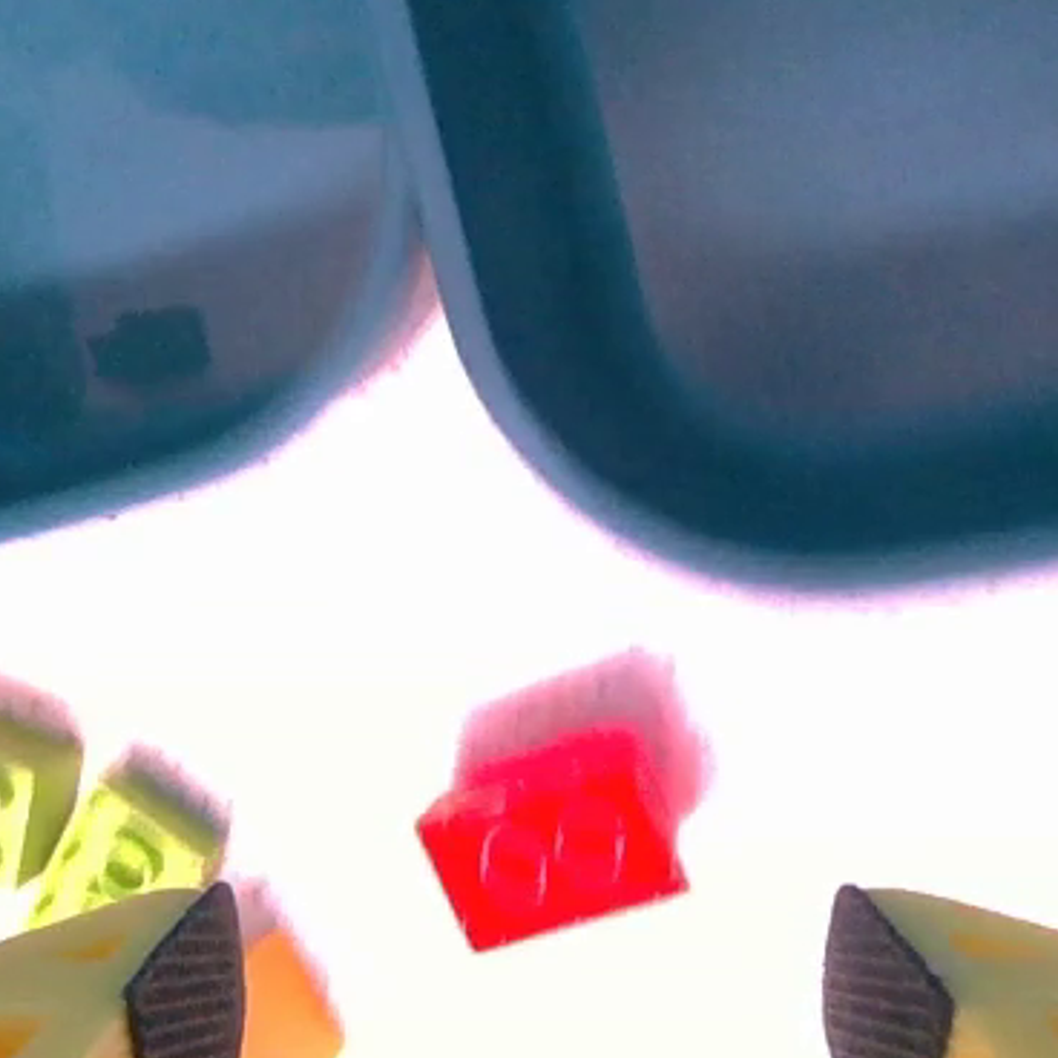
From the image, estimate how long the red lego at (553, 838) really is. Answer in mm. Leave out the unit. 45
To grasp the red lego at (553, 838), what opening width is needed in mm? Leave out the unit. 32
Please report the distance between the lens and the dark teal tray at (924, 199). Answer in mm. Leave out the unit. 196
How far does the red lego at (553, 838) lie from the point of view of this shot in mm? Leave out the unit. 207
